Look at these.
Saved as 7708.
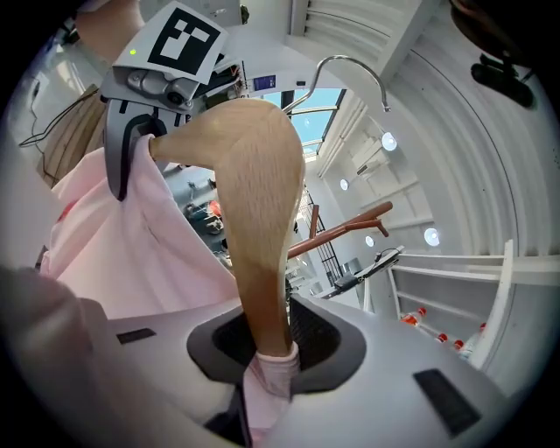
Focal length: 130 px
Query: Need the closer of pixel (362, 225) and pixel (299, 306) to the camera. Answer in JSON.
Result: {"value": "pixel (299, 306)"}
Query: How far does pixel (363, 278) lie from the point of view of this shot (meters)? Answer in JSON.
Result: {"value_m": 0.530}
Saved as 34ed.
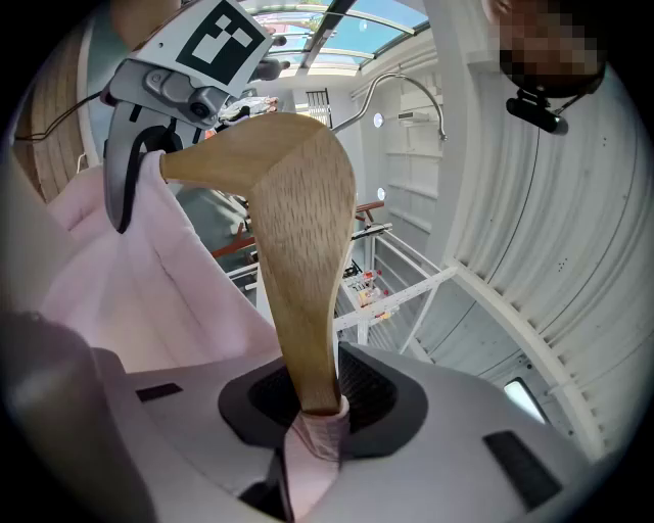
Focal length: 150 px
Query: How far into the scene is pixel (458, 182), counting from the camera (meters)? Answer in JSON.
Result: {"value_m": 0.972}
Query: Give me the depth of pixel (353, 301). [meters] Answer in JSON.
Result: {"value_m": 0.687}
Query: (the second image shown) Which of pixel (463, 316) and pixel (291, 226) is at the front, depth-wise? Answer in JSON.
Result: {"value": "pixel (291, 226)"}
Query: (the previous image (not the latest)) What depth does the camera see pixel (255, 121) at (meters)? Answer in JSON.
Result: {"value_m": 0.065}
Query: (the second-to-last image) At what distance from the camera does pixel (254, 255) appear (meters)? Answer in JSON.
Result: {"value_m": 0.071}
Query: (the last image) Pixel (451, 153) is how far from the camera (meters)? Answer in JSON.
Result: {"value_m": 0.907}
